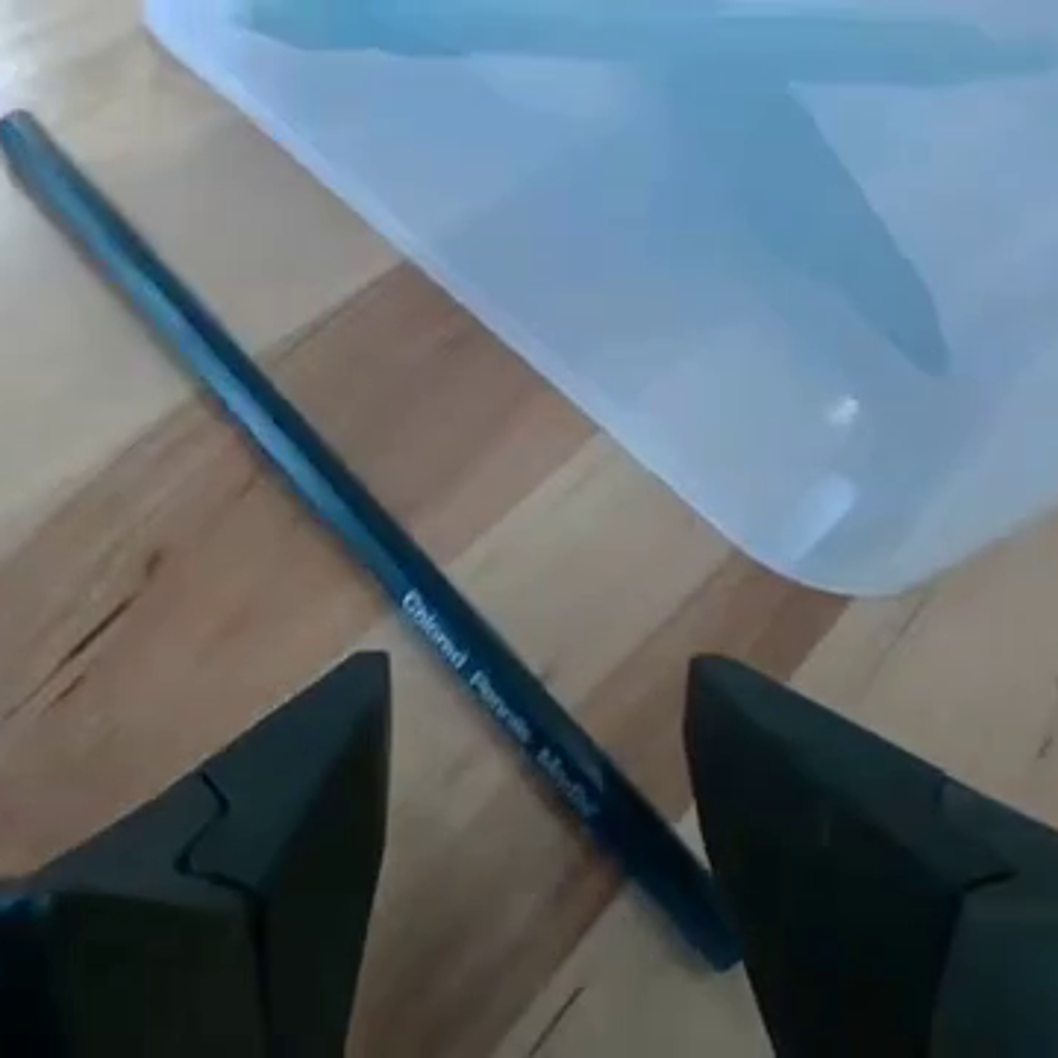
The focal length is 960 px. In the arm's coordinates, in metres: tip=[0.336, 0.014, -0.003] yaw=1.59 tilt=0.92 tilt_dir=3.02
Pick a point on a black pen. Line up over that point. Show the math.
Black pen: pixel (633, 836)
Going straight down, the gripper lands at: (527, 746)
Offset right in the image ≈ 0.013 m
Offset up in the image ≈ -0.011 m
Image right, in the arm's axes = (cos(yaw), sin(yaw)) = (cos(1.59), sin(1.59)) = (-0.019, 1.000)
Image up, in the arm's axes = (-sin(yaw), cos(yaw)) = (-1.000, -0.019)
Move = offset right · image right + offset up · image up = 0.013 · (-0.019, 1.000) + (-0.011) · (-1.000, -0.019) = (0.011, 0.013) m
Goal = tip + move = (0.336, 0.014) + (0.011, 0.013) = (0.347, 0.027) m
Distance to move = √(0.011² + 0.013²) = 0.017 m
Lined up already (within 0.02 m)? 0.017 < 0.02, so yes
